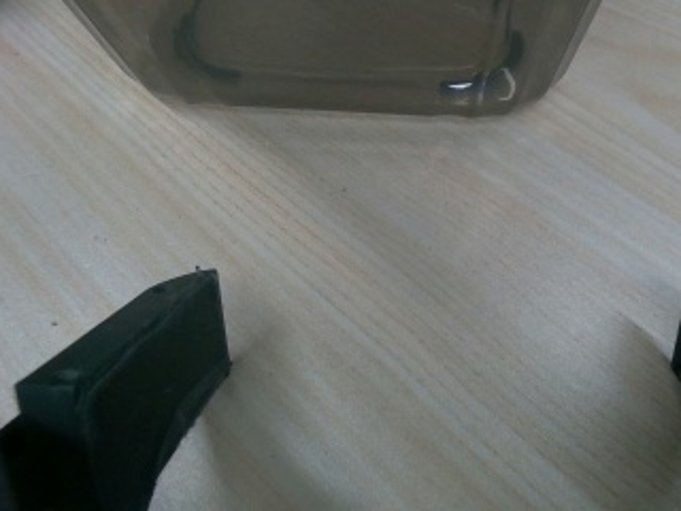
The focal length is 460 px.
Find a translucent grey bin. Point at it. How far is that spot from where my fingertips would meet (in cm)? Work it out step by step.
Where the fingertips would meet: pixel (444, 282), depth ~ 11.2 cm
Translucent grey bin: pixel (460, 58), depth ~ 13.8 cm
Forward = object depth - fingertip depth = 13.8 - 11.2 = 2.6 cm
Right of the fingertips ~ 0.7 cm
Down from the fingertips ~ -6.5 cm
Straight-line distance = sqrt(forward**2 + right**2 + down**2) = sqrt(2.6**2 + 0.7**2 + (-6.5)**2) = 7.0 cm
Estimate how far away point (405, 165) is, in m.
0.122
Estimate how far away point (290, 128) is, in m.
0.127
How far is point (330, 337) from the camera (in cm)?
10.1
